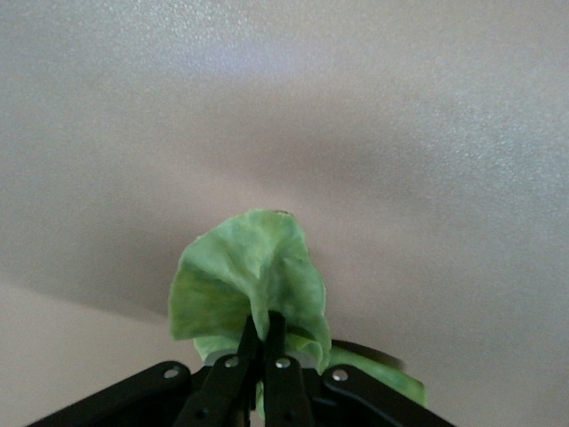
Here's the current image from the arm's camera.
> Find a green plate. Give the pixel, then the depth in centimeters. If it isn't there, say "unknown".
unknown
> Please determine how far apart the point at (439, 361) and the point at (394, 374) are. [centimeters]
2.3 centimeters
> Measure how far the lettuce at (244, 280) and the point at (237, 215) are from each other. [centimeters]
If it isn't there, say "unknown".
2.8 centimeters
